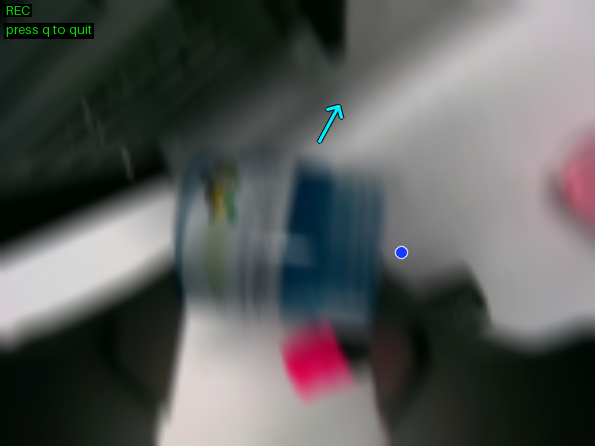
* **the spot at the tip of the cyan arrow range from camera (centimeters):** 16.2
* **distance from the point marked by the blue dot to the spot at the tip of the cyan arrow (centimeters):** 7.6
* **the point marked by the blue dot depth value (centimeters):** 17.9
